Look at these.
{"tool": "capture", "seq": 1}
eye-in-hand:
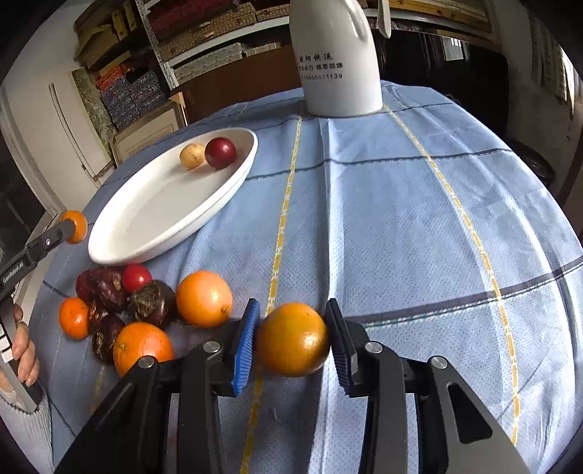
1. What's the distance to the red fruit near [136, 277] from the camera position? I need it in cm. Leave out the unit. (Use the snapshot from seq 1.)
15.9
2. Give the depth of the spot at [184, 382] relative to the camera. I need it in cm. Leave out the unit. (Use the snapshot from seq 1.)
5.5
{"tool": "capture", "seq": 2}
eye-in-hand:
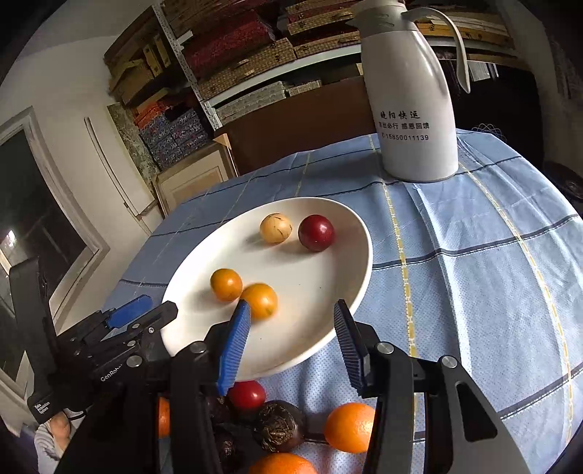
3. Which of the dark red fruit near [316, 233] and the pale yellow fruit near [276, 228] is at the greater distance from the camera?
pale yellow fruit
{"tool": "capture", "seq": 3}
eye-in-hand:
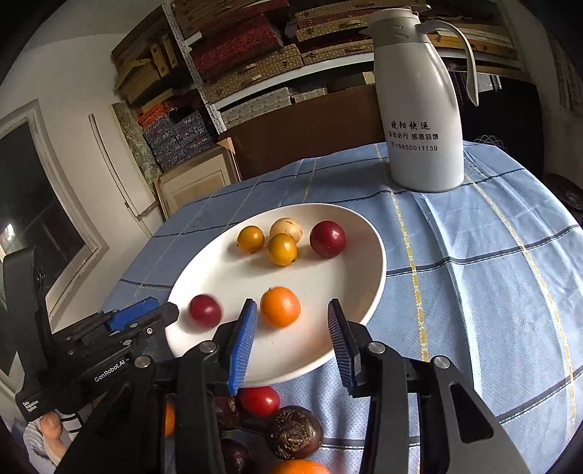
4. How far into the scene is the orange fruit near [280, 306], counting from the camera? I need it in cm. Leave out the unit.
18.5
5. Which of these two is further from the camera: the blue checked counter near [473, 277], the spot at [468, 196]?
spot at [468, 196]
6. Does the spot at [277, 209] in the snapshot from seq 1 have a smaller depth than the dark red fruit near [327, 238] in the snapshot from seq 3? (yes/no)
Yes
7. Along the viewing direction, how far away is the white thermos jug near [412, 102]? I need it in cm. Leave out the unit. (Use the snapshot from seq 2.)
22.1
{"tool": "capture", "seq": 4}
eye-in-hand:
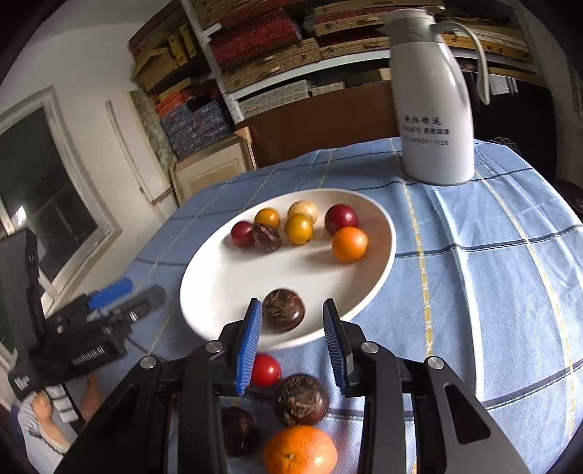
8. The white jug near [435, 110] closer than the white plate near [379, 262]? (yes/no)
No
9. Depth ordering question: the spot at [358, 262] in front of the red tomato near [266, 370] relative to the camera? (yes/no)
No
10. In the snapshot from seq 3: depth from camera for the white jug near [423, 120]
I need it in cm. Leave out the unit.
23.4
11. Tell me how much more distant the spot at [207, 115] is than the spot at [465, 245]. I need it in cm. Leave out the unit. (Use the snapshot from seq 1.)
87.3
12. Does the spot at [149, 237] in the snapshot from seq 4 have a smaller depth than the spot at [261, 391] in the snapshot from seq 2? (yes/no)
No
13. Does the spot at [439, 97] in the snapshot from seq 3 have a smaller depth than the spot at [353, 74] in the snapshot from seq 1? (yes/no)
Yes
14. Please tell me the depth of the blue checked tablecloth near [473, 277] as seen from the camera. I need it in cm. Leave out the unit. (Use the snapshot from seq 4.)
16.6
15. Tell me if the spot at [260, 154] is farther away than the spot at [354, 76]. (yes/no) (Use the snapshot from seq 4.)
Yes
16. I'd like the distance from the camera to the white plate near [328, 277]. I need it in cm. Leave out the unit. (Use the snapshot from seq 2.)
22.3
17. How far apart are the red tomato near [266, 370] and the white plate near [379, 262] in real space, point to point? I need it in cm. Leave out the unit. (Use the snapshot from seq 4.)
13.4
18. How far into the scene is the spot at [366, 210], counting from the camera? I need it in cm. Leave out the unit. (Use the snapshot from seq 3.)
31.6
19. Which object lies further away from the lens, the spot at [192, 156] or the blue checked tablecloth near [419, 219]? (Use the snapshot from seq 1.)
spot at [192, 156]
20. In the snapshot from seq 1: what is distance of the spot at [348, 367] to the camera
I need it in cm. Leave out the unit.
6.8
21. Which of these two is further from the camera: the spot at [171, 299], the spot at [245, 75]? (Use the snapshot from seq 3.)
spot at [245, 75]
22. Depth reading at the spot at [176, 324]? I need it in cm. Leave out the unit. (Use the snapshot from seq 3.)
21.8
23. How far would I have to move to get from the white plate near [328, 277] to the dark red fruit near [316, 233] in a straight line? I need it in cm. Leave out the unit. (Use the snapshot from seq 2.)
5.0
